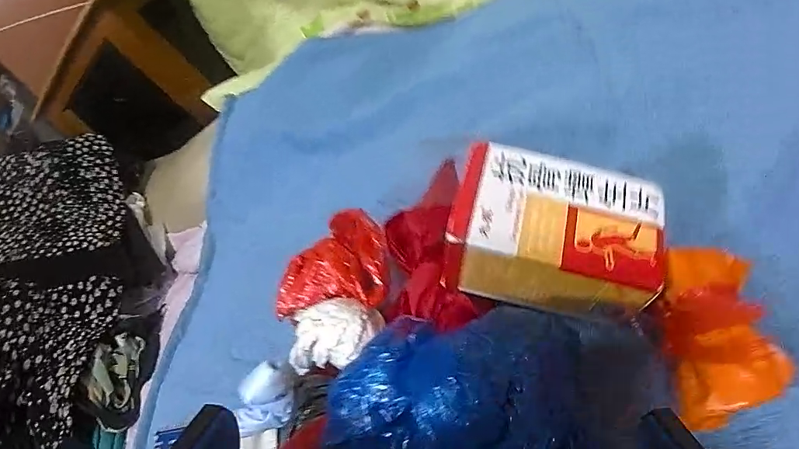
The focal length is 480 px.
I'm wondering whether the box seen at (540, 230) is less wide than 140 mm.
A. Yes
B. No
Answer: A
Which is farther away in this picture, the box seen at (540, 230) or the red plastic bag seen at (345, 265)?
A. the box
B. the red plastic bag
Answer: B
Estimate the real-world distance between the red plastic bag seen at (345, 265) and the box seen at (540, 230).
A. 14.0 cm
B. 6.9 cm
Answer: A
